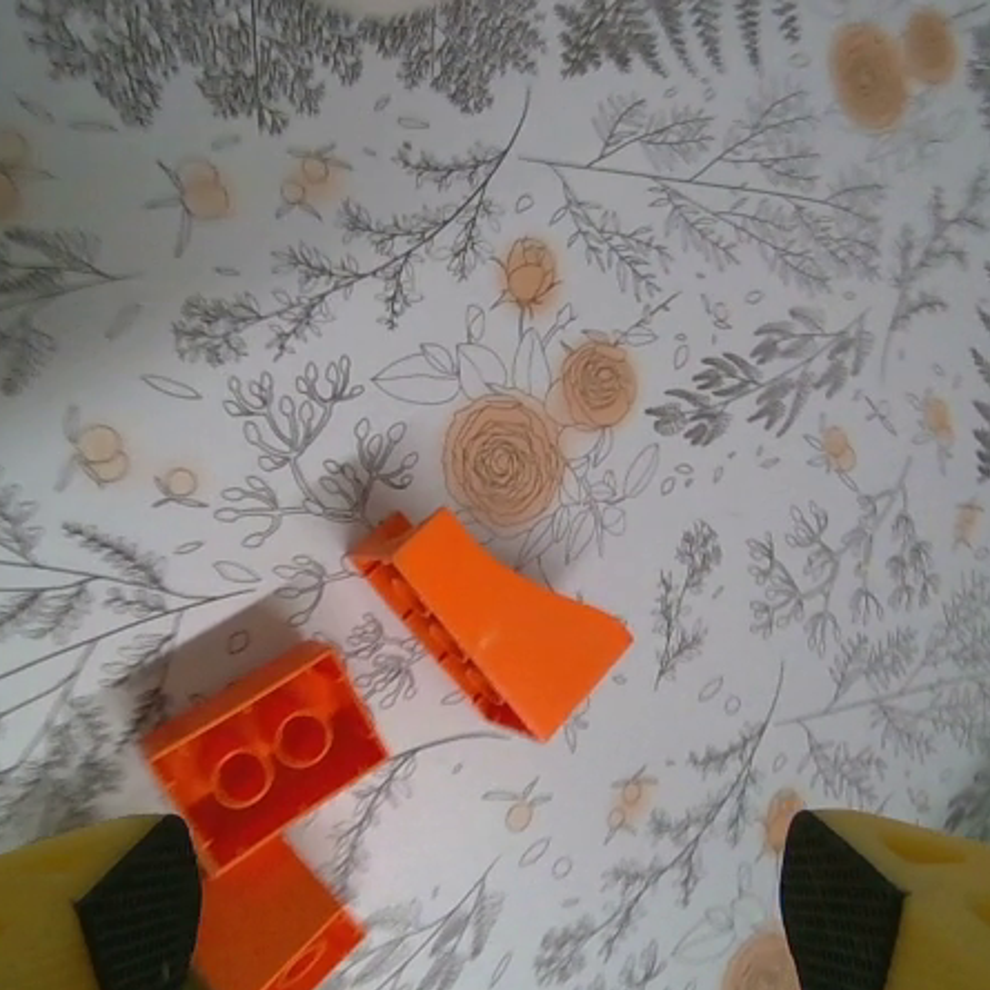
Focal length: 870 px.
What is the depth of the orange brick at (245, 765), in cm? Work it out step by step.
Physical size ≈ 4.6 cm
Edges: (176, 806), (359, 700)
Size in the image = √((359 − 176)² + (806 − 700)²) = 211 px
Depth = focal length × physical size ÷ size in the image = 870 × 4.6 ÷ 211 = 19.0 cm
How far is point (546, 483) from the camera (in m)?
0.256
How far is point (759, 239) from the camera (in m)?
0.295
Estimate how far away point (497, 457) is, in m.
0.249
